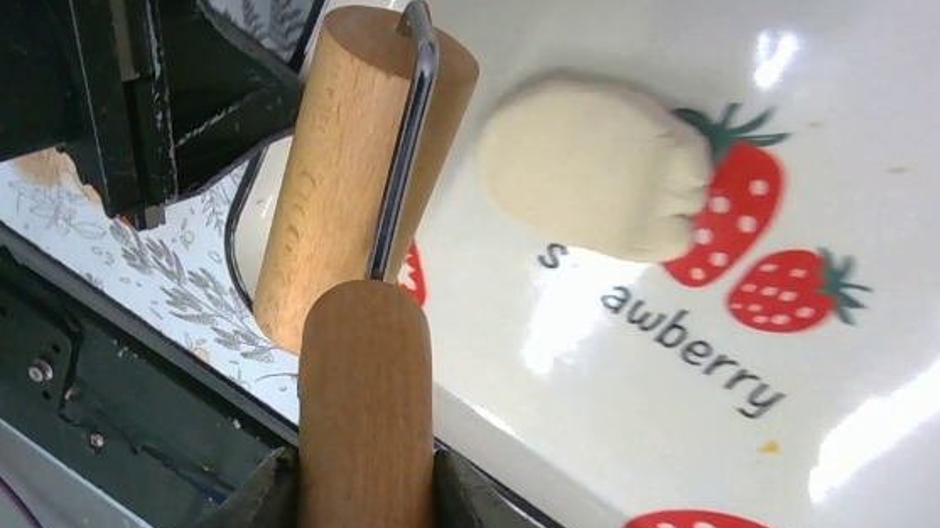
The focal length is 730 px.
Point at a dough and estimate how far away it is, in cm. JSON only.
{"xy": [594, 164], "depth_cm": 26.8}
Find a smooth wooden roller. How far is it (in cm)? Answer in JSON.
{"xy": [361, 66], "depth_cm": 16.2}
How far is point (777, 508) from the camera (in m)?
0.30
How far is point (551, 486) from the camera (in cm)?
34.6
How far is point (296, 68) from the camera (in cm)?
30.2
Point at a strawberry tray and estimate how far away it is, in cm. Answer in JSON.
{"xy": [778, 414], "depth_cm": 28.7}
